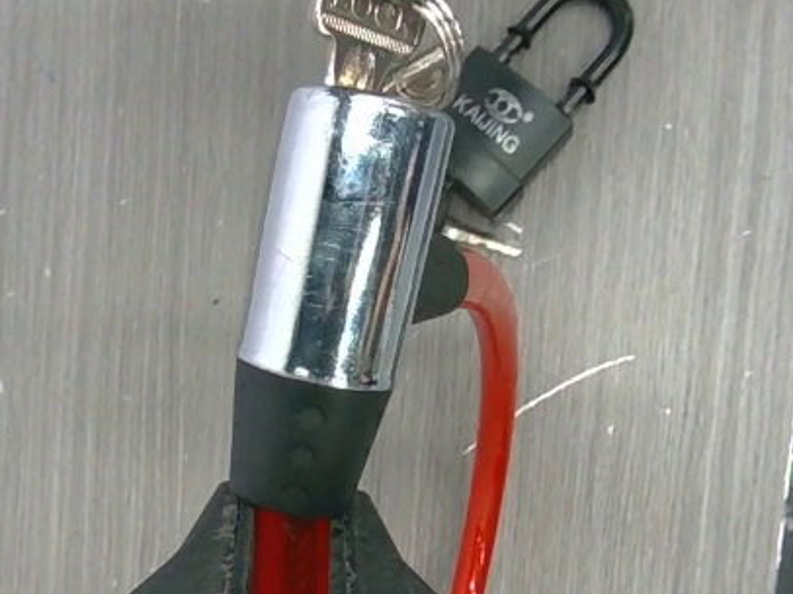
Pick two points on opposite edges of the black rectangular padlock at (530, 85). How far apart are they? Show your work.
Real size ~ 4.4 cm
Edge pixels: (490, 51), (570, 120)
Size in the image = sqrt((570 - 490)**2 + (120 - 51)**2) = 106 px
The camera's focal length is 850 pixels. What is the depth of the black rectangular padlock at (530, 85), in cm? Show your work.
Distance = focal length * real size / size in the image = 850 * 4.4 / 106 = 35.3 cm
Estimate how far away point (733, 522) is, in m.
0.34
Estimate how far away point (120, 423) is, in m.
0.42
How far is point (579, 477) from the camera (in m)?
0.35
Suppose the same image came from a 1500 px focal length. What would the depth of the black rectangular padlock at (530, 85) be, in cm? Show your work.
Distance = focal length * real size / size in the image = 1500 * 4.4 / 106 = 62.3 cm
